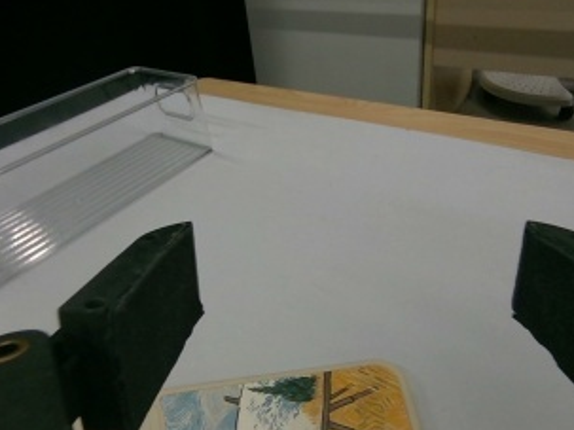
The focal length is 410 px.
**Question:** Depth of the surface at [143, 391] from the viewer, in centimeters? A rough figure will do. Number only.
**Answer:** 8

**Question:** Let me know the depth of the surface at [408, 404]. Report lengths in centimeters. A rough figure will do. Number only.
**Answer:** 18

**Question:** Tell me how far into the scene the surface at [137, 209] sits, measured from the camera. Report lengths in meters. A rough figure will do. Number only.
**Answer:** 0.36

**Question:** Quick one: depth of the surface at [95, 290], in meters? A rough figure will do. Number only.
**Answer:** 0.07

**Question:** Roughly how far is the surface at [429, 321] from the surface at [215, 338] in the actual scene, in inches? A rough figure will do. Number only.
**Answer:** 5

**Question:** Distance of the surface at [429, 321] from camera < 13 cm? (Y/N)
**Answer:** N

